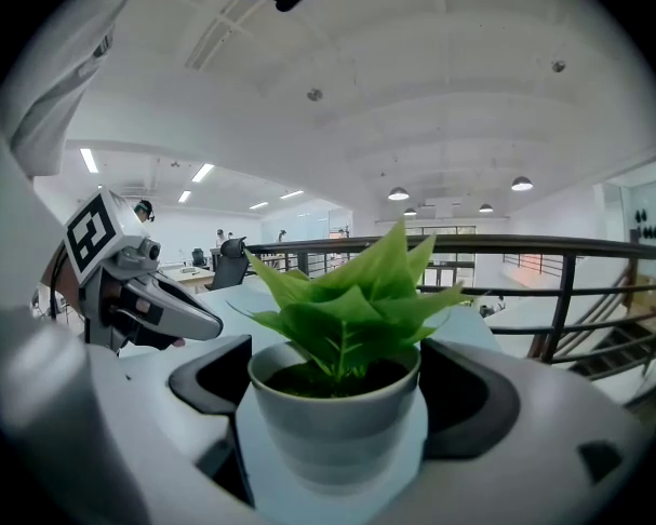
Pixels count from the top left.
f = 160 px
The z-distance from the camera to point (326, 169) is 369.2 centimetres.
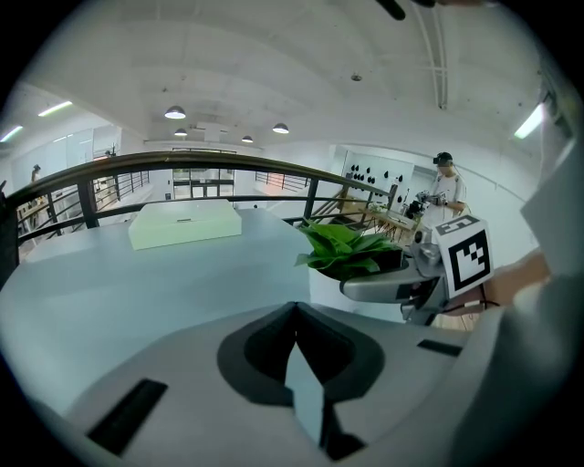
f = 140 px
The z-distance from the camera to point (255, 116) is 435.5 centimetres.
